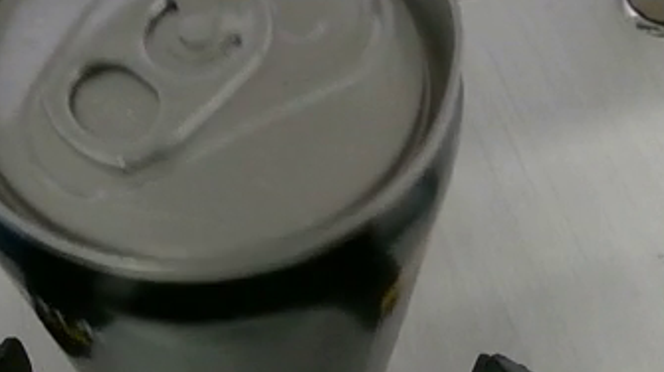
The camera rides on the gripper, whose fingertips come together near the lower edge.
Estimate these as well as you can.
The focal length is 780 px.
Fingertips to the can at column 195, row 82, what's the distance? 8.2 centimetres.
